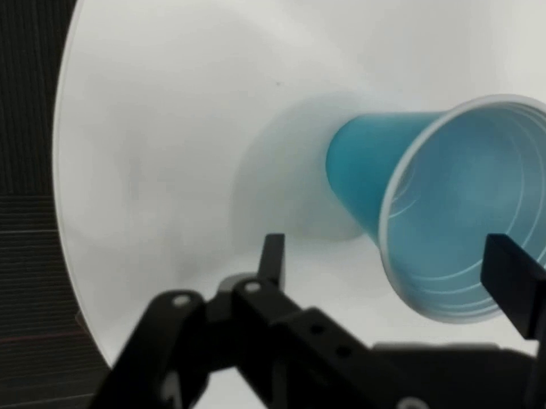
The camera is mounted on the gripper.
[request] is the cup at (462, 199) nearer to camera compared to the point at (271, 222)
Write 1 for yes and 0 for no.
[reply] 1
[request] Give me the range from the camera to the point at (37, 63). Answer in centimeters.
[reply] 87.5
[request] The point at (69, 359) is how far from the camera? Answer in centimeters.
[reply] 105.2
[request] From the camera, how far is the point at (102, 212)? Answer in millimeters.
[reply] 255
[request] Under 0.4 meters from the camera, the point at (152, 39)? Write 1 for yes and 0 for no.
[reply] 1
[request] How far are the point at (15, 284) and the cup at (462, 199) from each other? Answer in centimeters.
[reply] 103.3
